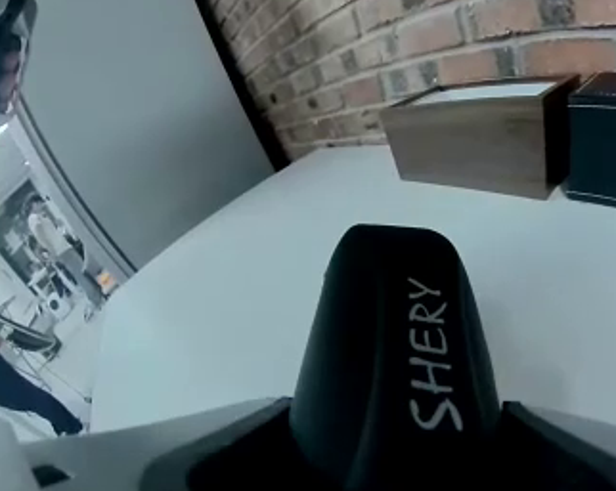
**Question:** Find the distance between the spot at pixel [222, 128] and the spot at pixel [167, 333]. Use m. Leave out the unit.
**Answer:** 0.659

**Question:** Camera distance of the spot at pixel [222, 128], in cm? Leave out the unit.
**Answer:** 84.3

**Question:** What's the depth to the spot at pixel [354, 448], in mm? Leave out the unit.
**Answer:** 78

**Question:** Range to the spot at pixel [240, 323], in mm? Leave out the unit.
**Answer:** 292

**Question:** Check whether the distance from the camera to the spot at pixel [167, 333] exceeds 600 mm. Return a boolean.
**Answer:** false

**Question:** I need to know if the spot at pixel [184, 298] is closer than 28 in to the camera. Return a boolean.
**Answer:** true

